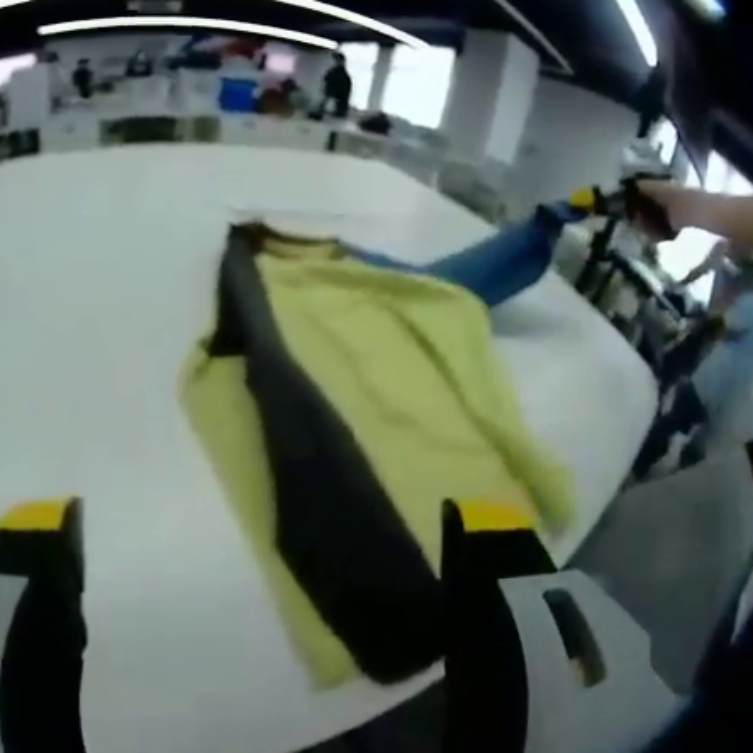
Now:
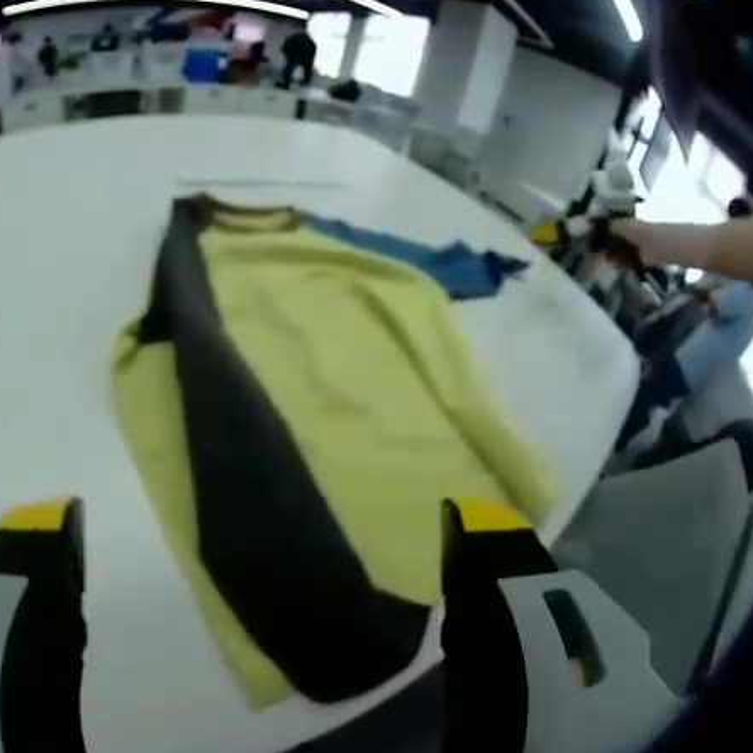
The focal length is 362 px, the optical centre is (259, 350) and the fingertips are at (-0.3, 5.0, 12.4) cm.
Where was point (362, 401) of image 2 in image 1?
[407, 412]
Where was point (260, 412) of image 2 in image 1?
[328, 421]
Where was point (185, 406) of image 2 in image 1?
[261, 415]
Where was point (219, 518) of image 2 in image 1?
[297, 512]
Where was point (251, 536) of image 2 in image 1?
[327, 528]
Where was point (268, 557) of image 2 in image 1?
[342, 546]
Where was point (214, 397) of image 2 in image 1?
[288, 407]
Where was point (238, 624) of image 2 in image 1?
[312, 611]
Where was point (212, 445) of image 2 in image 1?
[289, 450]
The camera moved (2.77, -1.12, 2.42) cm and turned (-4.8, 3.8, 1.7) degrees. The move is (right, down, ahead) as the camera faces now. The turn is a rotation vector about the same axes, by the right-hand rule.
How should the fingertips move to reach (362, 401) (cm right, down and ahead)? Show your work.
Match in image 1: (407, 412)
Lens distortion: too large to triangulate
Estimated depth ≈ 24.1 cm
Right of the camera ≈ 7.0 cm
Down from the camera ≈ 3.5 cm
From the fingertips = (right, down, depth) - fingertips = (7.0, 3.5, 24.1) - (-0.3, 5.0, 12.4) = (7.3, -1.5, 11.7) cm
Is that point where the fingertips would close? no
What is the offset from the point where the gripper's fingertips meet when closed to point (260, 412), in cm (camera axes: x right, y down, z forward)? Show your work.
Match in image 1: (328, 421)
Lens distortion: small
Without the rotation = (328, 421) rotated by (4.8, -3.8, -1.7) degrees = (304, 388)
Disparity in x = 304 - 260 = 44 px
Pixels from centre = 304 - 259 = 45 px
Depth = (focal length * move right - pixels from centre * move ahead) / disparity = (362 * 2.77 - 45 * 2.42) / 44 = (1002.74 - 108.9) / 44 = 893.84 / 44 = 20.3 cm
Right of the camera ≈ 0.0 cm
Down from the camera ≈ 3.6 cm
From the fingertips = (right, down, depth) - fingertips = (0.0, 3.6, 20.3) - (-0.3, 5.0, 12.4) = (0.3, -1.4, 7.9) cm
Is that point where the fingertips would close? no
